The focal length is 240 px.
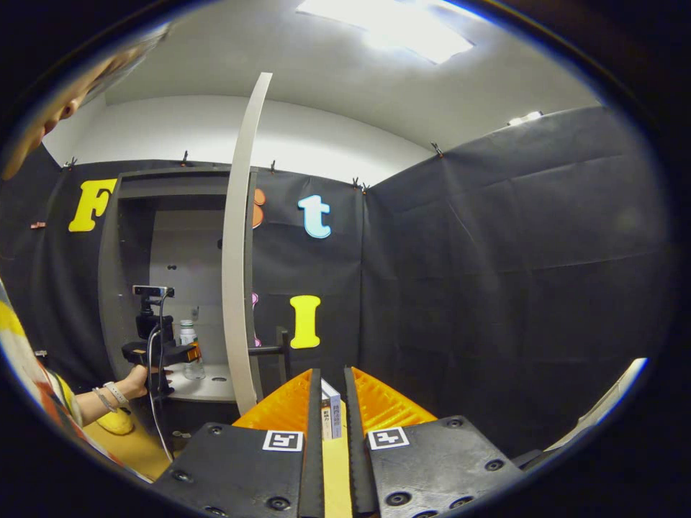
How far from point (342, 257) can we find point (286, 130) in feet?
3.977

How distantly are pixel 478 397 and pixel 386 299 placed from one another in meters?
0.654

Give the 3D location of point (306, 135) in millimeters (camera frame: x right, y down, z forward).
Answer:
(-283, -1090, 1539)

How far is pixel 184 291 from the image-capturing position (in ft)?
2.005

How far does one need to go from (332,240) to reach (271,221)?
0.333 metres

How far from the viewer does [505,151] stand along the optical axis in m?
0.623

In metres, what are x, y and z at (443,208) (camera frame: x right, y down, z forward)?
(0.405, -0.235, 0.867)

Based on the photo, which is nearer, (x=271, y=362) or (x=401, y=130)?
(x=271, y=362)

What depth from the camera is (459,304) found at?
0.748 metres

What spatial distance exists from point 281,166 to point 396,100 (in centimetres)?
137.8

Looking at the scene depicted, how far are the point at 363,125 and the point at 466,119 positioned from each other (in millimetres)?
1110

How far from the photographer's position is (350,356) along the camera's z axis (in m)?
1.081

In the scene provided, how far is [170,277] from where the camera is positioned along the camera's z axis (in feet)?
1.957

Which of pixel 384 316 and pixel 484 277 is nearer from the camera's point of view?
pixel 484 277

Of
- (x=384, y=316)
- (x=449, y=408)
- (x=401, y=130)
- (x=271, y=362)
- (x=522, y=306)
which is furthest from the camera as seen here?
(x=401, y=130)

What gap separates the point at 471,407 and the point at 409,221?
929mm

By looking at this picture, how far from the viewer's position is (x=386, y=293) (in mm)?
1079

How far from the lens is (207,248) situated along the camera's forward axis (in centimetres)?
67.2

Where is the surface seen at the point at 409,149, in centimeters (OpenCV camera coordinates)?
(69.5, -131.5, 213.6)

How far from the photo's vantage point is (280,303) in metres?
0.979

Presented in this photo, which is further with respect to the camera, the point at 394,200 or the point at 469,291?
the point at 394,200

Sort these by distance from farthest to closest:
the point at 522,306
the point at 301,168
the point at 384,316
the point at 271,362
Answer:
the point at 301,168 → the point at 384,316 → the point at 271,362 → the point at 522,306

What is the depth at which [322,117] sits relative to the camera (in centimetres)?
168.7
